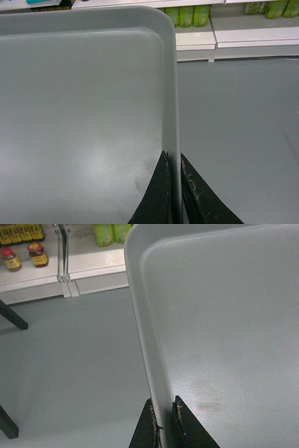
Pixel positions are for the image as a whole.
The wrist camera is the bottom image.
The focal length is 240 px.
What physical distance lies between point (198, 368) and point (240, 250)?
87mm

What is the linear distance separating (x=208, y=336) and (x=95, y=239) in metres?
1.44

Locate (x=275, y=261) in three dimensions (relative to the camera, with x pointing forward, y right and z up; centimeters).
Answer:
(14.9, 7.5, 4.4)

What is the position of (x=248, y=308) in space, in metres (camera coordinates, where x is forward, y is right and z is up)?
(0.129, 0.052, 0.014)

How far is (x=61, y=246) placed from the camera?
1.38 metres

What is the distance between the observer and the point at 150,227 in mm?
151

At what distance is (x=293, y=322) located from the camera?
124mm

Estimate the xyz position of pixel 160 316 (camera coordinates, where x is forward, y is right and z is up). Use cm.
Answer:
(12.8, 0.5, 1.0)

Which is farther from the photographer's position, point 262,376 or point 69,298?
point 69,298

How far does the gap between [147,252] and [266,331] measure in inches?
3.32

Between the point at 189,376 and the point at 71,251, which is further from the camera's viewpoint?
the point at 71,251

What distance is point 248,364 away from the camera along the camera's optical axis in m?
0.11

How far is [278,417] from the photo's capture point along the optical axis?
0.10 meters

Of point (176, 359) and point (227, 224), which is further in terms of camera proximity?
point (227, 224)

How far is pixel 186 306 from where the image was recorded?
131 millimetres

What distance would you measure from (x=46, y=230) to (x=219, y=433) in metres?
1.62

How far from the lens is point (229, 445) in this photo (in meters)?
0.09

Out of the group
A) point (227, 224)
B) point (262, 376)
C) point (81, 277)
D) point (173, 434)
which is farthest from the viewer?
point (81, 277)

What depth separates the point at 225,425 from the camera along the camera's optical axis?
0.10 m

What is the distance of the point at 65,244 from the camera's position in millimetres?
1439

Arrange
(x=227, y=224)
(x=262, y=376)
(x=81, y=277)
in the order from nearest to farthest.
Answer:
1. (x=262, y=376)
2. (x=227, y=224)
3. (x=81, y=277)

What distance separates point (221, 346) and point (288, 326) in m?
0.04
